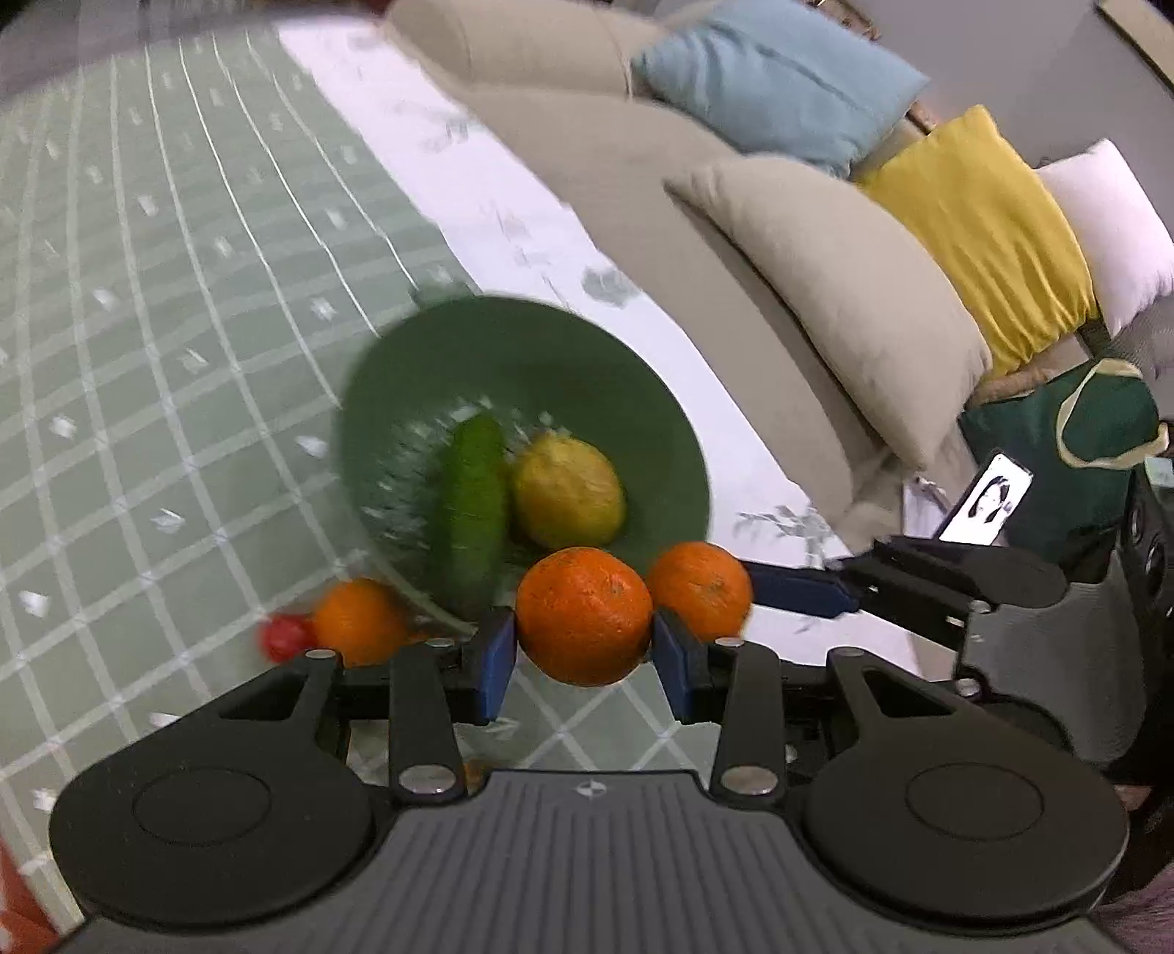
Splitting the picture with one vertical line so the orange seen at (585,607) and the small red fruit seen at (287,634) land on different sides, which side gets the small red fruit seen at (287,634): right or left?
left
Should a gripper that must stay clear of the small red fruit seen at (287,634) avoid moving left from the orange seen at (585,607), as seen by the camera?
yes
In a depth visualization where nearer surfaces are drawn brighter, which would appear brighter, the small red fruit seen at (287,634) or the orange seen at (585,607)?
the orange
